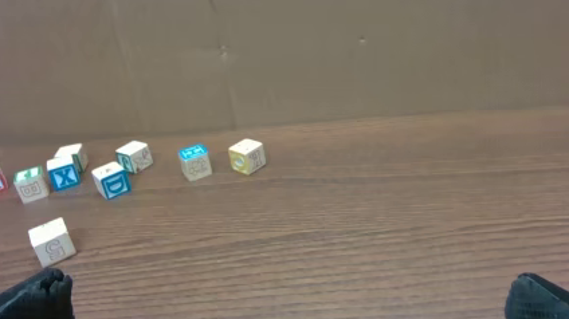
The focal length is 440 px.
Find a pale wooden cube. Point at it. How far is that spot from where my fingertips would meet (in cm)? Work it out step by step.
Where the fingertips would meet: at (298, 294), depth ≈ 9.5 cm
Pale wooden cube: at (51, 241), depth ≈ 40.0 cm
Ahead = object depth - fingertip depth = 40.0 - 9.5 = 30.5 cm
Right of the fingertips ≈ -22.9 cm
Down from the fingertips ≈ 6.4 cm
Distance = sqrt(ahead^2 + right^2 + down^2) = sqrt(30.5^2 + (-22.9)^2 + 6.4^2) = 38.7 cm
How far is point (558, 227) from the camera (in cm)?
37.7
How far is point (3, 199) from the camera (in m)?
0.537
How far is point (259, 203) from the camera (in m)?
0.464
